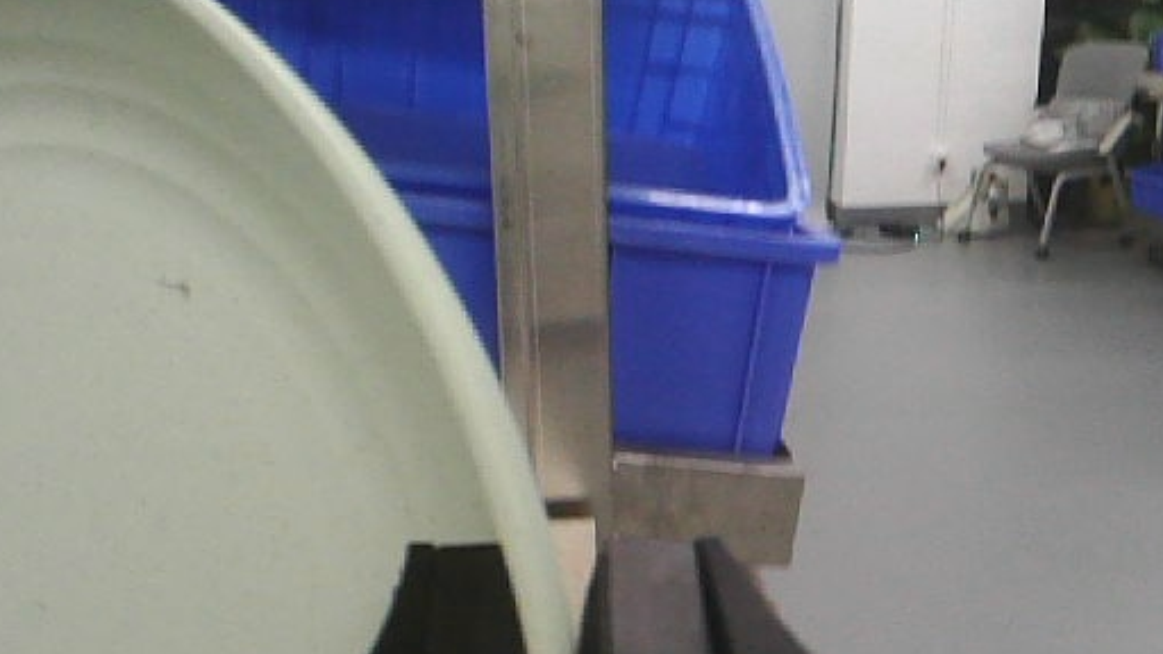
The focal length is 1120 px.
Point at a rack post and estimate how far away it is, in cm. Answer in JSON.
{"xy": [546, 148], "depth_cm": 60.9}
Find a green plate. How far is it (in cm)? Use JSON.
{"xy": [114, 446], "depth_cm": 15.3}
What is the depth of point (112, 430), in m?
0.15
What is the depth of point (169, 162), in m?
0.14
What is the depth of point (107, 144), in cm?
14.7
